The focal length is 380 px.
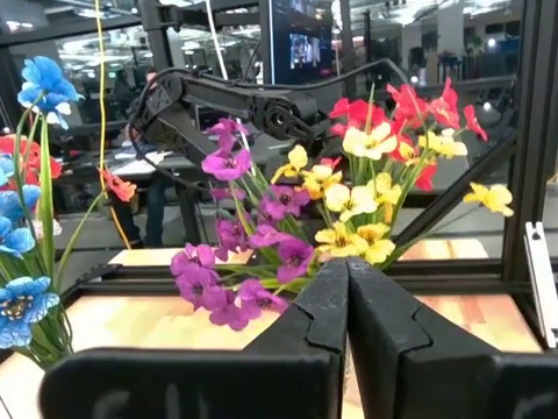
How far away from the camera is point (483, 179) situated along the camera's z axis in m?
0.46

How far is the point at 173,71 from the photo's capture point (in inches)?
23.39

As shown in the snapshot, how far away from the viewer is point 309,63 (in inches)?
42.12

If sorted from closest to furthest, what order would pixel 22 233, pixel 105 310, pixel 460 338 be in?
pixel 460 338, pixel 22 233, pixel 105 310

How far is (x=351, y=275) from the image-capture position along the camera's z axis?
3.59 inches

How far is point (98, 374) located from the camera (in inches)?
1.46

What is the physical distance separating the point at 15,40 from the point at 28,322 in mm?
4141

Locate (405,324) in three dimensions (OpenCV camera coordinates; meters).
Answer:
(0.022, 0.020, 0.065)

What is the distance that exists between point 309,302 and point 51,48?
13.315ft

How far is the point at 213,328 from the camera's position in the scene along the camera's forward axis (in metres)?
0.55

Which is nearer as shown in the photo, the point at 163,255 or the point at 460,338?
the point at 460,338

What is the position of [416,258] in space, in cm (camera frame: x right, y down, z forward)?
(23.2, 8.3, 62.0)

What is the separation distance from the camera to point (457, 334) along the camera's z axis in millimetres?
61

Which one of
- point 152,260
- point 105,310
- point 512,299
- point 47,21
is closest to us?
point 512,299

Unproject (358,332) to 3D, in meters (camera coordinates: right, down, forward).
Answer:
(0.018, 0.028, 0.083)

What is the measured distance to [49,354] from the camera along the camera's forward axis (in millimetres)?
298

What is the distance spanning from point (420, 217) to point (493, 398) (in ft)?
1.63

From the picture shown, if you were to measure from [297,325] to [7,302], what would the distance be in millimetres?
172

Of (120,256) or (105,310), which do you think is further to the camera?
(120,256)

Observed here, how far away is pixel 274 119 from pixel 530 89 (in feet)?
1.02

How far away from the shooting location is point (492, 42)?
240.4cm

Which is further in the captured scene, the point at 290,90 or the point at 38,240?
the point at 290,90

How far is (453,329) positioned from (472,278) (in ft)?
1.80
